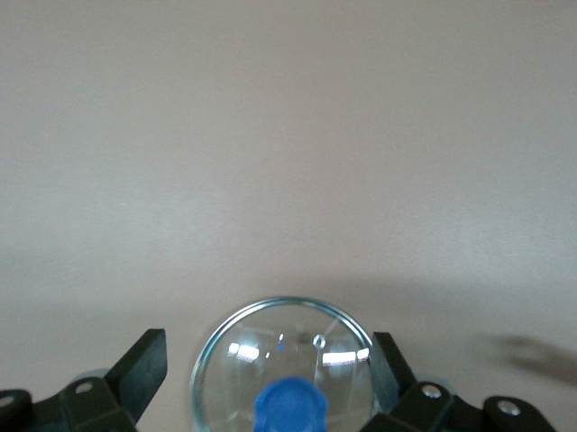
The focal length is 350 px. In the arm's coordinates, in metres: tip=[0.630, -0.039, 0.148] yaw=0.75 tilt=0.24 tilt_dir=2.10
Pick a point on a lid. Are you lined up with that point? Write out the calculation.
Lid: pixel (289, 355)
Spot straight below the gripper: (271, 313)
Gap right in the image ~ 0.015 m
Gap up in the image ~ -0.038 m
Image right, in the arm's axes = (cos(yaw), sin(yaw)) = (cos(0.75), sin(0.75)) = (0.732, 0.682)
Image up, in the arm's axes = (-sin(yaw), cos(yaw)) = (-0.682, 0.732)
Move = gap right * image right + gap up * image up = 0.015 * (0.732, 0.682) + (-0.038) * (-0.682, 0.732) = (0.037, -0.018) m
Goal = tip + move = (0.630, -0.039) + (0.037, -0.018) = (0.667, -0.057) m
Length of the move = sqrt(0.037**2 + (-0.018)**2) = 0.041 m
Lined up (within 0.02 m)? 0.041 >= 0.02, so no
